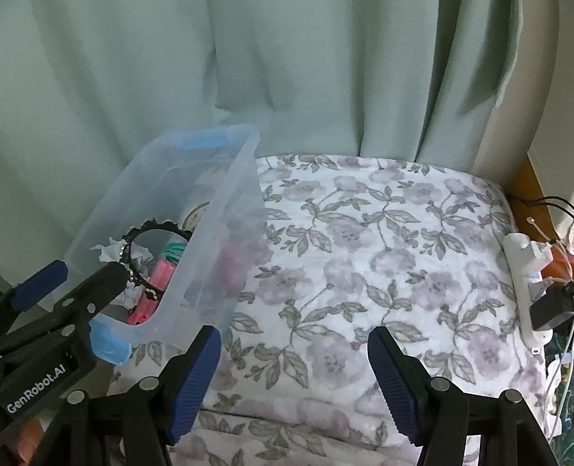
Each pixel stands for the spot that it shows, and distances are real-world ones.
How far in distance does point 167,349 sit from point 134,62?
0.462m

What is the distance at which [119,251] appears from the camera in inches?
12.22

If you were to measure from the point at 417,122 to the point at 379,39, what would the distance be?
16.0 centimetres

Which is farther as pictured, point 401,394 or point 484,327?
point 484,327

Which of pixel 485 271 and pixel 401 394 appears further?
pixel 485 271

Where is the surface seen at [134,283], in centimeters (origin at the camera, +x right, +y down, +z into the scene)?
(-19.7, 6.2, 30.5)

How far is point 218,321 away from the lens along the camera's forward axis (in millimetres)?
315

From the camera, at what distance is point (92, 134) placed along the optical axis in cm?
34.8

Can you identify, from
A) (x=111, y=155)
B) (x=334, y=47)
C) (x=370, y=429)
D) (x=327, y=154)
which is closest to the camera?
(x=370, y=429)

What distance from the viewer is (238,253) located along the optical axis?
0.353m

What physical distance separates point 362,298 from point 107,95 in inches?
20.83

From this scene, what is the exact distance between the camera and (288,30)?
323 mm

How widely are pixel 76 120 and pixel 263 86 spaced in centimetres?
32.1

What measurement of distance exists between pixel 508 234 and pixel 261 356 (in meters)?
0.417

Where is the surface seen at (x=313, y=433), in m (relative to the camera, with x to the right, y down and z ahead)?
(0.028, 0.215, 0.234)

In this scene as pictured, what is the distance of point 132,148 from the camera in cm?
44.3

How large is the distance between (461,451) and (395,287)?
318 millimetres

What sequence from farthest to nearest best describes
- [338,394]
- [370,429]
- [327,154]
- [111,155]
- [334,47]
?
[327,154], [111,155], [334,47], [338,394], [370,429]

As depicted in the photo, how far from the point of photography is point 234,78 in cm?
41.9

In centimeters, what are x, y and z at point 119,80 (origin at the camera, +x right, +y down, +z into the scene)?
(-28.6, -27.0, 34.9)

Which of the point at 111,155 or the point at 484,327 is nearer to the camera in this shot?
the point at 484,327

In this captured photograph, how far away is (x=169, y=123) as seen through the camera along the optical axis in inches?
17.61

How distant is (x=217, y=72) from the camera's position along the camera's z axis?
419mm
